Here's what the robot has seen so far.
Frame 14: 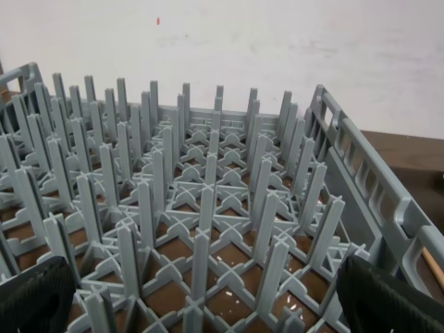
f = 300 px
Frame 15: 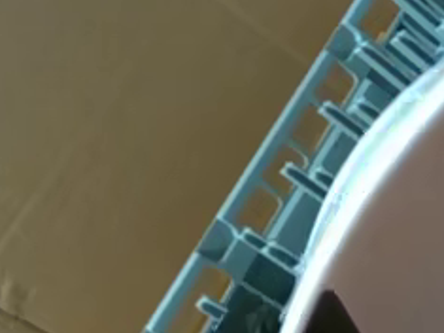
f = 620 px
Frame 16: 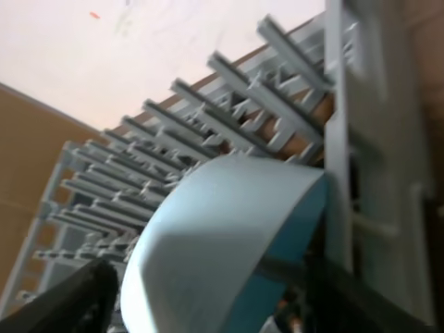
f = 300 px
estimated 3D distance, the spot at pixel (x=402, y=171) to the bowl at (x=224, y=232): 111 millimetres.
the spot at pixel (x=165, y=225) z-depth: 103 millimetres.
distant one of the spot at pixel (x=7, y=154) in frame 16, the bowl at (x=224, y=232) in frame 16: The spot at pixel (x=7, y=154) in frame 16.
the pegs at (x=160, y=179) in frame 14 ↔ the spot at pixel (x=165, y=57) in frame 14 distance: 337 millimetres.
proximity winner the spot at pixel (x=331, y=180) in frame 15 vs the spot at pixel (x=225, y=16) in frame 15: The spot at pixel (x=331, y=180) in frame 15.
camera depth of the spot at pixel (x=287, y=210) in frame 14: 349 millimetres.
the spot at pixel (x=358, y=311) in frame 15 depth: 102 millimetres.
